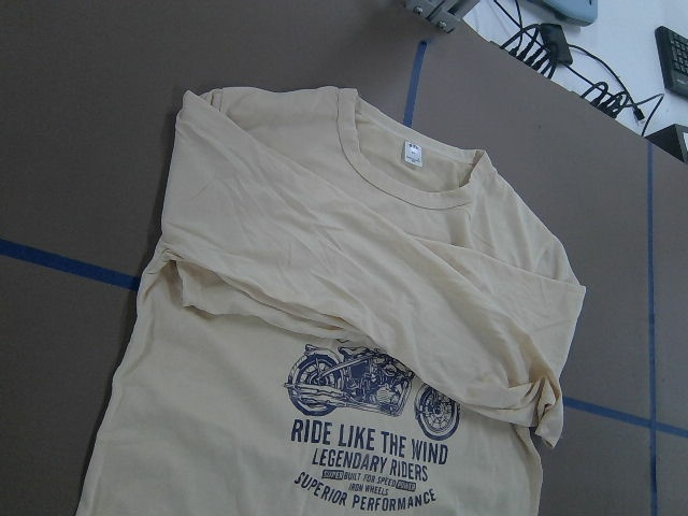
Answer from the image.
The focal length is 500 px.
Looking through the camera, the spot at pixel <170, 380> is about 35.7 centimeters away.
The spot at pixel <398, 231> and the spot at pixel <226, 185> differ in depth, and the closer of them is the spot at pixel <226, 185>.
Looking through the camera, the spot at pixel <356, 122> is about 48.9 centimeters away.
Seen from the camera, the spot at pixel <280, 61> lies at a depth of 46.4 centimeters.
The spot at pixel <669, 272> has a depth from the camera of 67.9 centimeters.
